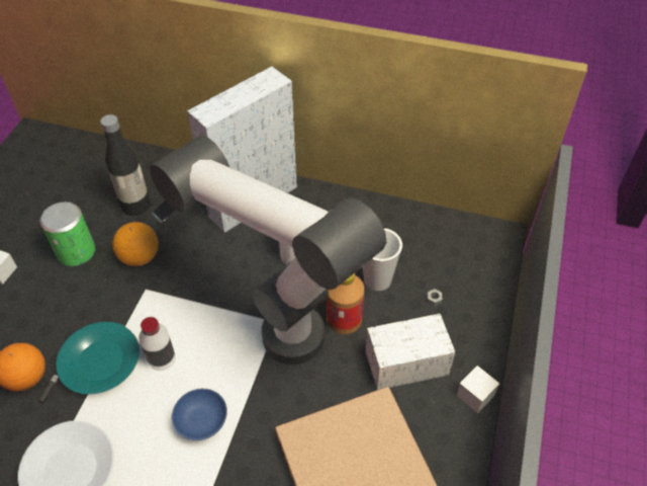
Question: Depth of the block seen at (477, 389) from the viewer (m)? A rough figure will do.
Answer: That's 1.15 meters.

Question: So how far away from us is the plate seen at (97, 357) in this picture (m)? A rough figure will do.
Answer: 1.23 meters from the camera.

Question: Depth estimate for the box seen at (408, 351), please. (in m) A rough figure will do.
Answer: About 1.15 meters from the camera.

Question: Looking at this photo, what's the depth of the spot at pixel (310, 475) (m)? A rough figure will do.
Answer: The spot at pixel (310, 475) sits about 1.07 meters away.

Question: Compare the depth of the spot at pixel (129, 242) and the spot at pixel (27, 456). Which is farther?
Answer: I think the spot at pixel (129, 242).

